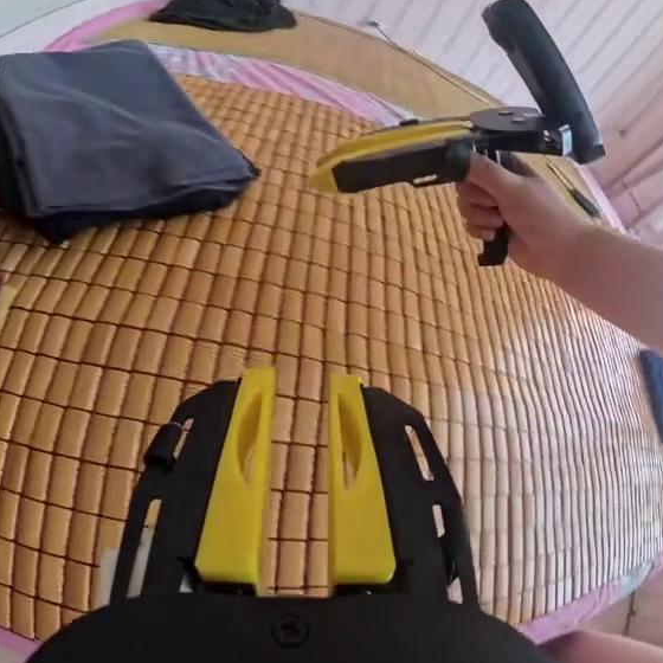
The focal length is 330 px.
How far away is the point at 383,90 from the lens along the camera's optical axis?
66.8cm

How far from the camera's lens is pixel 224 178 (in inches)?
12.45

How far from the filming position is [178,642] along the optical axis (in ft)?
0.115

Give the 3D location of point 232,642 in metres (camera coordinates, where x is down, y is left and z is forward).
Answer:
(0.049, 0.015, 0.037)

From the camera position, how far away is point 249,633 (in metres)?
0.039

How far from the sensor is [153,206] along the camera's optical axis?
0.920 ft

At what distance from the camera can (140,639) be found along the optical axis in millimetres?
34

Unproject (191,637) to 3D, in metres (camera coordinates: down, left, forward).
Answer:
(0.049, 0.022, 0.036)

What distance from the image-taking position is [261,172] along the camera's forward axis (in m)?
0.370

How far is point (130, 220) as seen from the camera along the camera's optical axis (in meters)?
0.283

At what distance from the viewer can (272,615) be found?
0.042 meters
